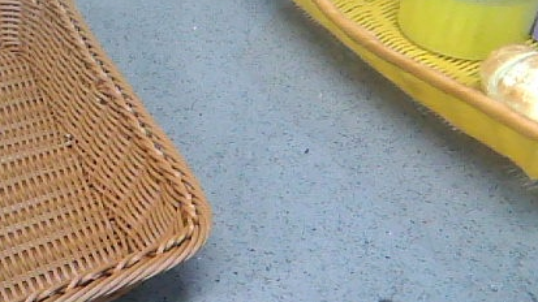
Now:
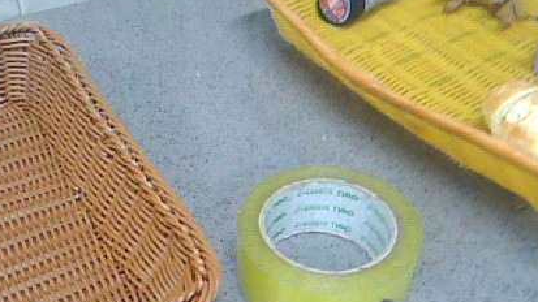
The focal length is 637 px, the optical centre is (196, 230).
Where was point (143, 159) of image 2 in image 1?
[138, 105]
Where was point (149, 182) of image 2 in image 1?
[142, 128]
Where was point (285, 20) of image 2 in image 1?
out of view
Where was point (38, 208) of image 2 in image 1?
[28, 153]
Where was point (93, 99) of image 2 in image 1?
[87, 44]
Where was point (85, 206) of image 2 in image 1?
[76, 152]
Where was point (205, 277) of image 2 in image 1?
[196, 222]
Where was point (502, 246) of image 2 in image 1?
[490, 208]
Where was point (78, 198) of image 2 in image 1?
[70, 145]
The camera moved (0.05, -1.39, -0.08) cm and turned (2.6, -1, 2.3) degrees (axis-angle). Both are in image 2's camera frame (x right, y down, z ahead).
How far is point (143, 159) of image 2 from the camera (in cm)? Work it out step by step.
In image 1: (138, 105)
Lens distortion: small
With the camera's turn undone = (138, 105) rotated by (-2.6, 1, -2.3) degrees = (145, 137)
Shift in y = 137 - 159 = -22 px
Pixels from centre = 137 - 230 = -93 px
Depth = (focal length × move down - pixels from centre × move ahead) / shift = (637 × (-1.39) - (-93) × (-0.08)) / (-22) = (-885.43 - 7.44) / (-22) = -892.87 / (-22) = 40.6 cm
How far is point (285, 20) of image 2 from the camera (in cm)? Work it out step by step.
In image 1: out of view, so can't triangulate
Depth by eye ≈ 53.0 cm
